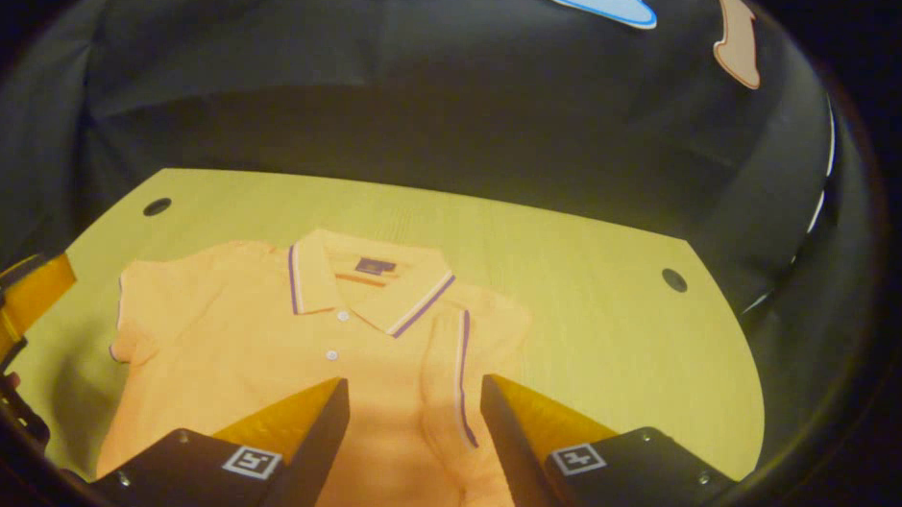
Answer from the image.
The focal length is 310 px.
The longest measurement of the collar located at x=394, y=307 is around 14.7 cm.
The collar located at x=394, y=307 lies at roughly 26.4 cm from the camera.
